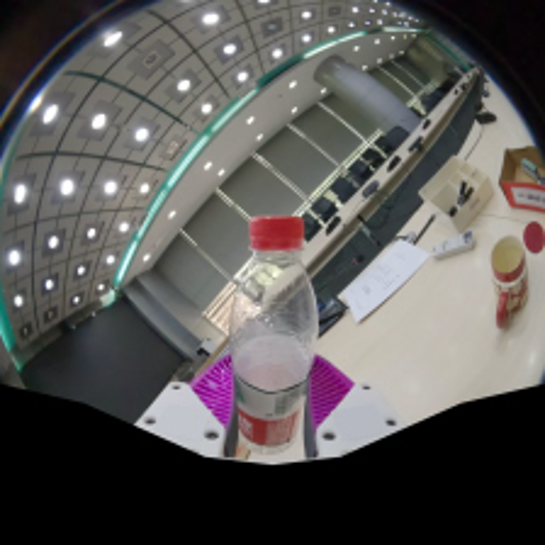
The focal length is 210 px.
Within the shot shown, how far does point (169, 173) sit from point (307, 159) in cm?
351.5

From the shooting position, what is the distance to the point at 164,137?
202.1cm

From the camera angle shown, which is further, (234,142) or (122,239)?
(234,142)

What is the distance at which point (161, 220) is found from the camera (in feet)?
12.092

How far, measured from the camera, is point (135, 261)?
3.840 metres

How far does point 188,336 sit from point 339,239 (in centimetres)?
429.1

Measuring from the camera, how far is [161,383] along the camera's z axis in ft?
11.590

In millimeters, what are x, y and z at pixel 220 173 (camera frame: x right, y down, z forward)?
(-1217, -2208, 4364)

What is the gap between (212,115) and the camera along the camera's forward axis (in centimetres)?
244.2

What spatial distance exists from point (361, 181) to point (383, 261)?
4.717m

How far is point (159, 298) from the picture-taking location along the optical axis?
4567 mm

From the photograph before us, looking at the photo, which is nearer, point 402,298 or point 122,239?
point 402,298

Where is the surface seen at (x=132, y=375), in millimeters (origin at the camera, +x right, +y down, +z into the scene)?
(-2765, 2048, 3067)

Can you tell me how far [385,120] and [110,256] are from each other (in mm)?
5784

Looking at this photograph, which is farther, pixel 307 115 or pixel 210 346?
pixel 307 115

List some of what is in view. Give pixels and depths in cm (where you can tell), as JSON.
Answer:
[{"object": "clear water bottle", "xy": [273, 341]}, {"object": "glossy red can", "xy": [509, 278]}, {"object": "smooth pale table", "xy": [434, 341], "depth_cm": 29.2}, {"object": "smooth red plastic cap", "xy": [278, 234], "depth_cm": 9.8}]

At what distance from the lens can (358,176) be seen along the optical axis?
4.470 meters

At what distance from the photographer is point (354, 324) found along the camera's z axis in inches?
22.91
